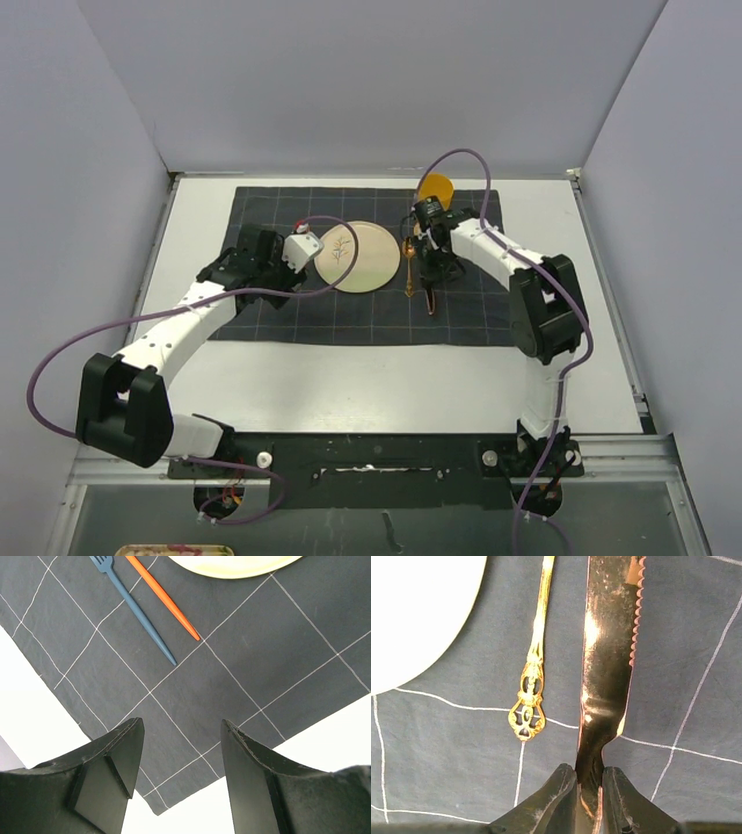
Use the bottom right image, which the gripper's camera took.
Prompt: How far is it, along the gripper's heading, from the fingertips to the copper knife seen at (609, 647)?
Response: 15 millimeters

